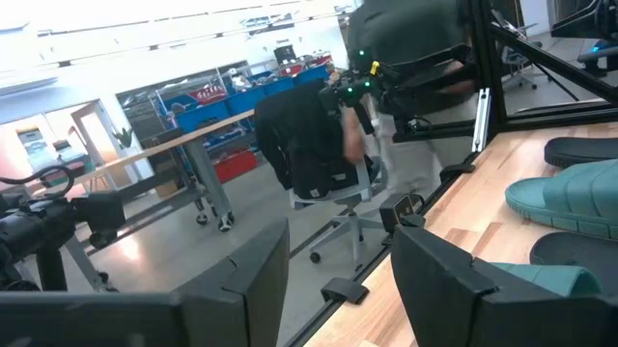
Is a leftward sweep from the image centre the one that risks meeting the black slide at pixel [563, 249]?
no
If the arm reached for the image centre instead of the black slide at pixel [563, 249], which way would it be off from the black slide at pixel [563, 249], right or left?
left
